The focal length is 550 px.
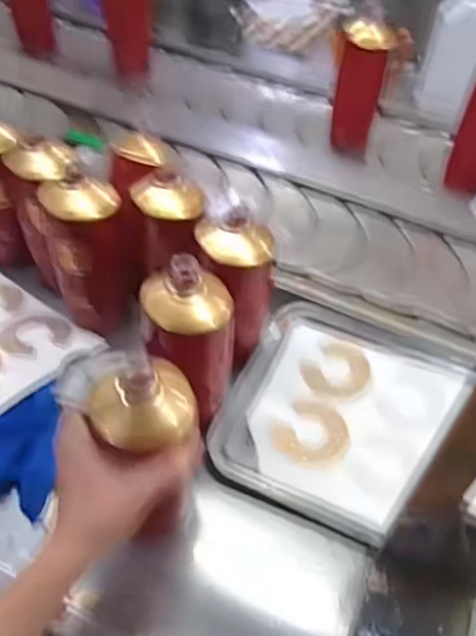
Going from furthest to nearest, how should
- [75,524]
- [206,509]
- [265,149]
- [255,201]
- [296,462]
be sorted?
[265,149], [255,201], [206,509], [296,462], [75,524]

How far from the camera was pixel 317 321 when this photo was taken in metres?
0.698

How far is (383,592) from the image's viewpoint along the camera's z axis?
464 millimetres

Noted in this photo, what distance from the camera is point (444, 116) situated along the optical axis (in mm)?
1080

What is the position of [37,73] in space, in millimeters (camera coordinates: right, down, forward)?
(-377, -455, 1122)

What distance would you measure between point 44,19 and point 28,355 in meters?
0.836

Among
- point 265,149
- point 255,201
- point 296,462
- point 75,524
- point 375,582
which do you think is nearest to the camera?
point 75,524

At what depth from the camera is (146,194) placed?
24.41 inches

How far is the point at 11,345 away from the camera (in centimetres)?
66.5

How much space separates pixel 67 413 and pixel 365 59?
0.754 metres

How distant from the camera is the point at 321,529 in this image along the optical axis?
520mm

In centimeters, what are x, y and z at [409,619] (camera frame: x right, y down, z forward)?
(15.0, 26.4, 44.5)

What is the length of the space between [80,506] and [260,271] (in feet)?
0.976

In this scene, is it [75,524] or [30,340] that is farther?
[30,340]

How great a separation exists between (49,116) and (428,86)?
2.313 feet

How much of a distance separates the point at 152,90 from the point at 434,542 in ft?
3.153

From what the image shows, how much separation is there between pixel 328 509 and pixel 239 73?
3.018 ft

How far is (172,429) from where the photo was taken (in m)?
0.400

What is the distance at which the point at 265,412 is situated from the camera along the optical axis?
603 millimetres

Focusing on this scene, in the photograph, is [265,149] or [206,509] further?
[265,149]

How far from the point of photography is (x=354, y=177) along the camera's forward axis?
0.958 meters

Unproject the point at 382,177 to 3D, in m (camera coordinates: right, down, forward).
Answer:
(0.245, -0.232, 0.947)
